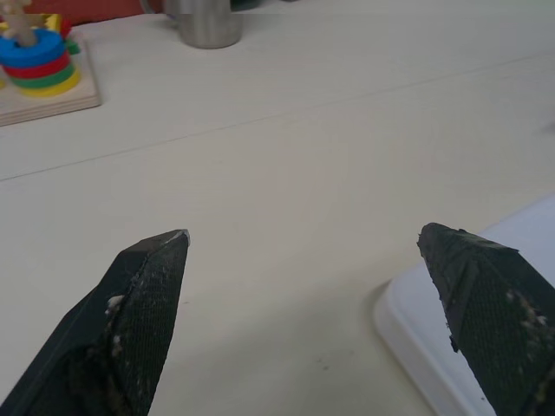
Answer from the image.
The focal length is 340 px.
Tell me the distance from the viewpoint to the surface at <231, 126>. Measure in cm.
It's roughly 29.5 cm from the lens.
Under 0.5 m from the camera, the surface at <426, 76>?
yes
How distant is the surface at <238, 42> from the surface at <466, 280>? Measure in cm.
About 40.1 cm, straight-line.
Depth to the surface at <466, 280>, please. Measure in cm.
The camera is 7.9 cm from the surface at <466, 280>.
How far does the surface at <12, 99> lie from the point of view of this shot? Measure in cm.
Its depth is about 28.8 cm.
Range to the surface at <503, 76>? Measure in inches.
14.6 in from the camera.
